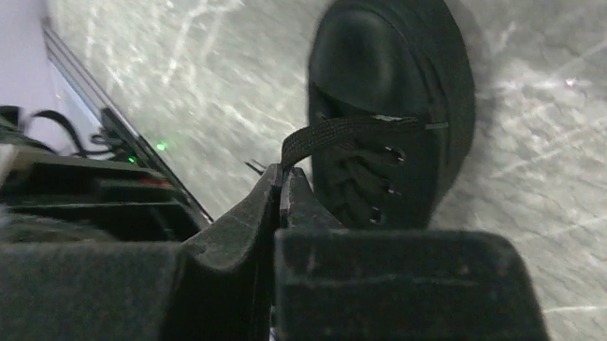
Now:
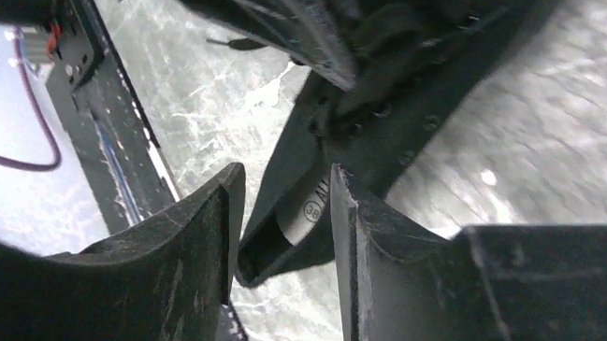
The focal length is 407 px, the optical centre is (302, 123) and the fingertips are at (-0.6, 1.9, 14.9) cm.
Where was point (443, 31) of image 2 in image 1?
[372, 200]
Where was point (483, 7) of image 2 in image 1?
[392, 176]
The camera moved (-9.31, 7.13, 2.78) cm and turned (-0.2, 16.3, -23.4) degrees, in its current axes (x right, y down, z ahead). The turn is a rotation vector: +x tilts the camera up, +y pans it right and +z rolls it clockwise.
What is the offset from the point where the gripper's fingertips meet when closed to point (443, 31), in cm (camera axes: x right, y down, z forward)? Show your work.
Same point in image 1: (372, 200)
Lens distortion: small
With the camera's turn undone = (372, 200) rotated by (0.2, -16.3, 23.4) degrees = (222, 197)
Disparity in x = 222 - 443 = -221 px
Pixels from centre = 222 - 302 = -80 px
Depth = (focal length · move right - pixels from centre · move ahead) / disparity = (407 · (-9.31) - (-80) · 2.78) / (-221) = (-3789.17 - (-222.4)) / (-221) = -3566.77 / (-221) = 16.1 cm
Right of the camera = (x - centre x) · depth / focal length = (443 - 302) · 16.1 / 407 = 5.6 cm
Down from the camera = (y - centre y) · depth / focal length = (31 - 123) · 16.1 / 407 = -3.6 cm
Offset = (right, down, depth) - fingertips = (5.6, -3.6, 16.1) - (-0.6, 1.9, 14.9) = (6.2, -5.5, 1.2) cm
Would the fingertips close on that exact spot? no
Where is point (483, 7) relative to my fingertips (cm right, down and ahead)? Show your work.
Same point in image 1: (392, 176)
Lens distortion: small
With the camera's turn undone = (392, 176) rotated by (0.2, -16.3, 23.4) degrees = (250, 182)
Disparity in x = 250 - 483 = -233 px
Pixels from centre = 250 - 302 = -52 px
Depth = (focal length · move right - pixels from centre · move ahead) / disparity = (407 · (-9.31) - (-52) · 2.78) / (-233) = (-3789.17 - (-144.56)) / (-233) = -3644.61 / (-233) = 15.6 cm
Right of the camera = (x - centre x) · depth / focal length = (483 - 302) · 15.6 / 407 = 6.9 cm
Down from the camera = (y - centre y) · depth / focal length = (7 - 123) · 15.6 / 407 = -4.4 cm
Offset = (right, down, depth) - fingertips = (6.9, -4.4, 15.6) - (-0.6, 1.9, 14.9) = (7.5, -6.3, 0.7) cm
Would the fingertips close on that exact spot? no
